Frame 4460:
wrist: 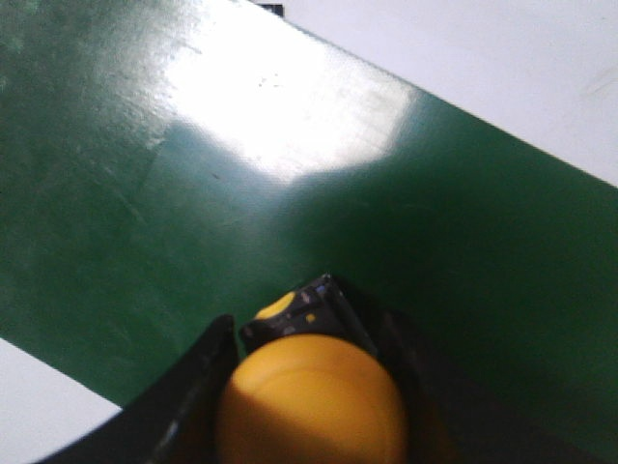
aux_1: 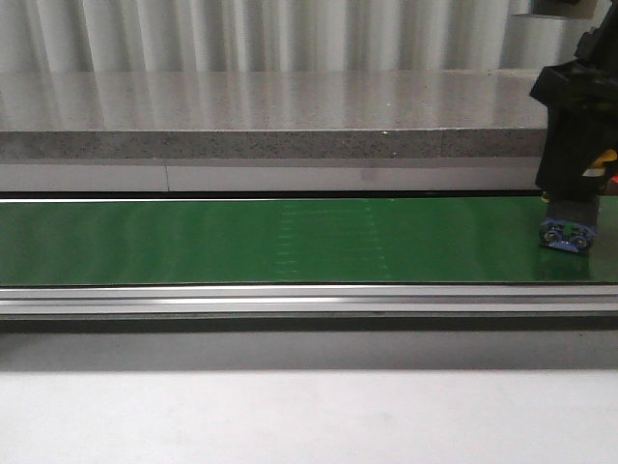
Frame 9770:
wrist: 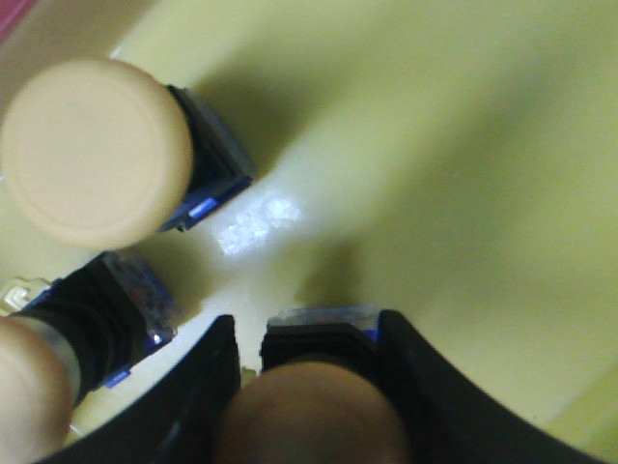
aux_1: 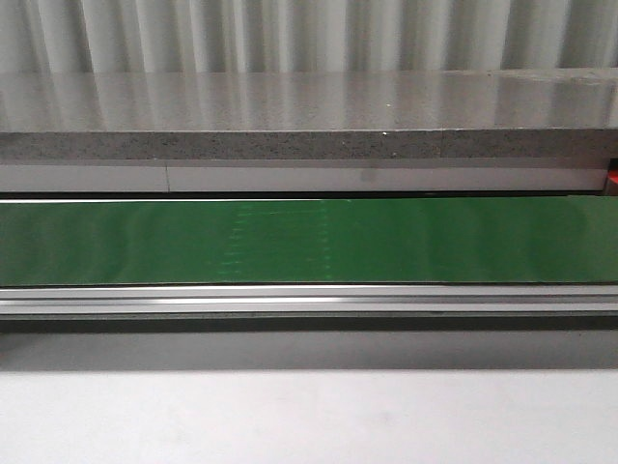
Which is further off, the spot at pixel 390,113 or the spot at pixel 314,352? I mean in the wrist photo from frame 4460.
spot at pixel 390,113
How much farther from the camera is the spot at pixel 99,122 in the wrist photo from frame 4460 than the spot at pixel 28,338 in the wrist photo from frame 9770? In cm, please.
6.8
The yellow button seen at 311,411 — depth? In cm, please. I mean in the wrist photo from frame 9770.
8.2
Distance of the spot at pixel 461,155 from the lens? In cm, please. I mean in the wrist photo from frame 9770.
16.4
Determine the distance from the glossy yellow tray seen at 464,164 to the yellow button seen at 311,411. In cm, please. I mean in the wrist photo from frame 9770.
11.1
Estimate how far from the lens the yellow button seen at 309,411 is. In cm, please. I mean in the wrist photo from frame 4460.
8.5
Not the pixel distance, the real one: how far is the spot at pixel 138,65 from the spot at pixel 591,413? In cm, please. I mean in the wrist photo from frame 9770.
20.1
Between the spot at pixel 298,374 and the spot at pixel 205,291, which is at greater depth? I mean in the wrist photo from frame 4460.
spot at pixel 205,291
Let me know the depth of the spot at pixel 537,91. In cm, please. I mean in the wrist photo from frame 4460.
22.7
